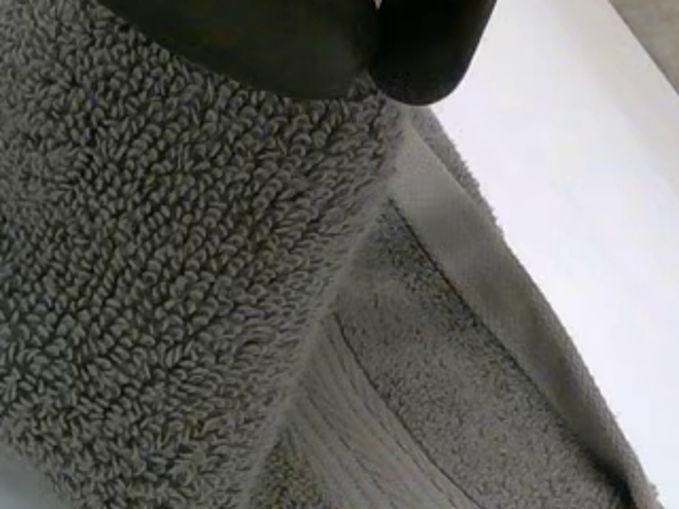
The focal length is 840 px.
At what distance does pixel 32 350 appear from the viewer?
16.7 cm

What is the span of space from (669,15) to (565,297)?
0.455 meters

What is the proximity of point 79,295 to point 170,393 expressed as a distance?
0.026 m

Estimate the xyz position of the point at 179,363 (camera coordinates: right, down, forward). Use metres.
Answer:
(-0.030, 0.020, 0.165)

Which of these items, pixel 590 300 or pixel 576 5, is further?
pixel 576 5

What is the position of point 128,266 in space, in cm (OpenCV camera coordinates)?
(-4.0, 0.2, 16.6)

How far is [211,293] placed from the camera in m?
0.163

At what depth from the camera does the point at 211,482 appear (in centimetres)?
16.8

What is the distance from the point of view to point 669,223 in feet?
1.657

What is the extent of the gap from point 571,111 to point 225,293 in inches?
15.83

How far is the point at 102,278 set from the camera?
0.168 meters

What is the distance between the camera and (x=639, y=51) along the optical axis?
2.322 ft

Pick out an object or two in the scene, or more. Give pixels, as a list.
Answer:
- towel (51,196)

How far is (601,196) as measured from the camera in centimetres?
46.3

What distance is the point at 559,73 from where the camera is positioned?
543 millimetres

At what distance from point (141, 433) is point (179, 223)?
1.59 inches
